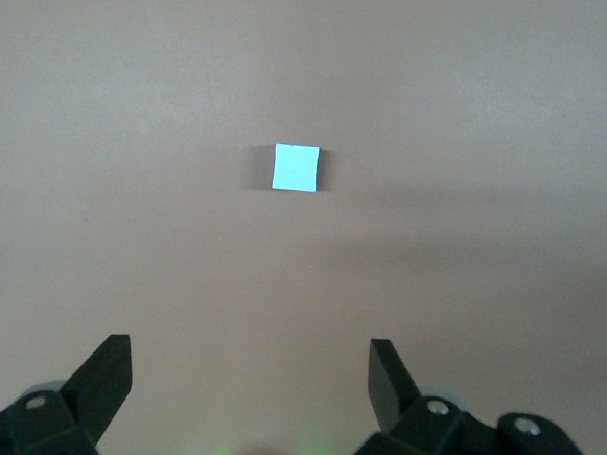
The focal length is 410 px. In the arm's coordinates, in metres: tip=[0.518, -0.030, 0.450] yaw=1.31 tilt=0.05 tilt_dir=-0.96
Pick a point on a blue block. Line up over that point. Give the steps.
Blue block: at (295, 173)
Going straight down, the gripper lands at: (279, 210)
Error right in the image ≈ 0.024 m
Error up in the image ≈ 0.059 m
Image right, in the arm's axes = (cos(yaw), sin(yaw)) = (cos(1.31), sin(1.31)) = (0.258, 0.966)
Image up, in the arm's axes = (-sin(yaw), cos(yaw)) = (-0.966, 0.258)
Move = error right × image right + error up × image up = 0.024 × (0.258, 0.966) + 0.059 × (-0.966, 0.258) = (-0.051, 0.038) m
New position = tip + move = (0.518, -0.030) + (-0.051, 0.038) = (0.467, 0.008) m
Distance to move = √((-0.051)² + 0.038²) = 0.064 m
Lined up already (within 0.02 m)? 0.064 ≥ 0.02, so no
